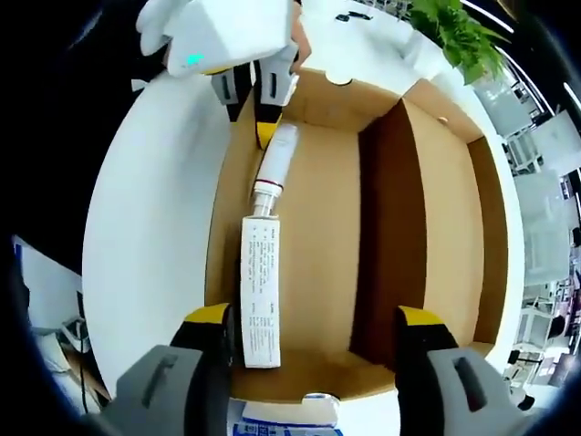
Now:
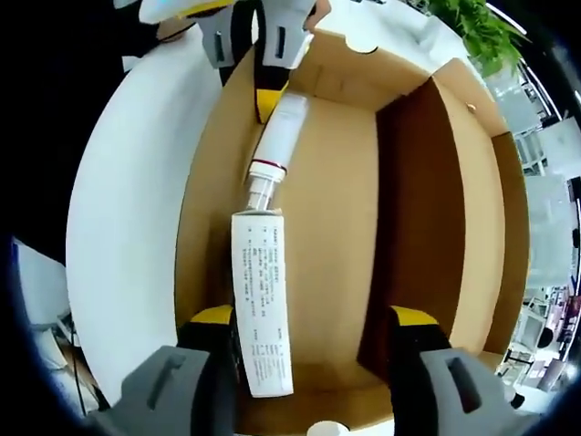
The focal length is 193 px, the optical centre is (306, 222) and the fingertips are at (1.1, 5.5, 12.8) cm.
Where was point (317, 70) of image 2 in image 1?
[304, 102]
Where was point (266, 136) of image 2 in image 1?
[266, 160]
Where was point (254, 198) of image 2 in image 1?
[258, 209]
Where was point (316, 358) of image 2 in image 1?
[309, 346]
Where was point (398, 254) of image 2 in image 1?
[378, 253]
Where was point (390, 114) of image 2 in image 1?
[370, 133]
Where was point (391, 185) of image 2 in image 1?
[372, 195]
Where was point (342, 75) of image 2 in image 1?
[325, 104]
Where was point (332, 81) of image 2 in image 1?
[317, 110]
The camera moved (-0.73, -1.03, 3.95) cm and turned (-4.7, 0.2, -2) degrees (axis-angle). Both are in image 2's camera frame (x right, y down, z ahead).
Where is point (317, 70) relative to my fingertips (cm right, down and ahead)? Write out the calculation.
Same point in image 1: (304, 102)
Lens distortion: too large to triangulate
Depth ≈ 14.4 cm
Right of the camera ≈ 1.1 cm
Down from the camera ≈ -14.8 cm
From the fingertips = (right, down, depth) − fingertips = (1.1, -14.8, 14.4) − (1.1, 5.5, 12.8) = (0.0, -20.3, 1.6) cm
Between the fingers? no
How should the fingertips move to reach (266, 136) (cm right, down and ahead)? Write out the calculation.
Same point in image 1: (266, 160)
Lens distortion: small
Without the rotation = (266, 160) rotated by (4.7, -0.2, 2) degrees = (267, 141)
Shift in y = 141 − 136 = 5 px, too small to triangulate
Depth ≈ 14.1 cm
Right of the camera ≈ -3.2 cm
Down from the camera ≈ -6.9 cm
From the fingertips = (right, down, depth) − fingertips = (-3.2, -6.9, 14.1) − (1.1, 5.5, 12.8) = (-4.3, -12.4, 1.3) cm
Between the fingers? no
